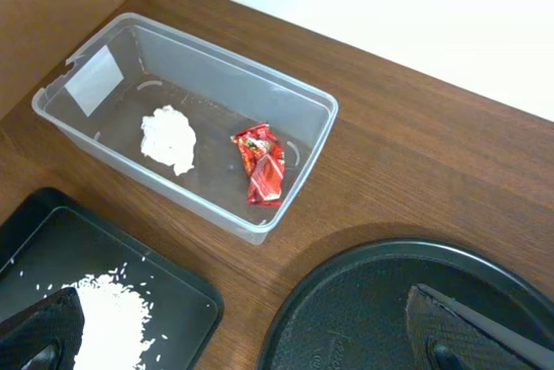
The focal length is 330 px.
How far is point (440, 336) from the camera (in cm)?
7.9
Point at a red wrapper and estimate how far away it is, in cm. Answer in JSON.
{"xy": [261, 148], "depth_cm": 42.6}
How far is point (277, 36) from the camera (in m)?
0.563
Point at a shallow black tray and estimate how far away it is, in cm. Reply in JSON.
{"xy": [55, 243], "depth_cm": 40.1}
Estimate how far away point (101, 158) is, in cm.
44.0
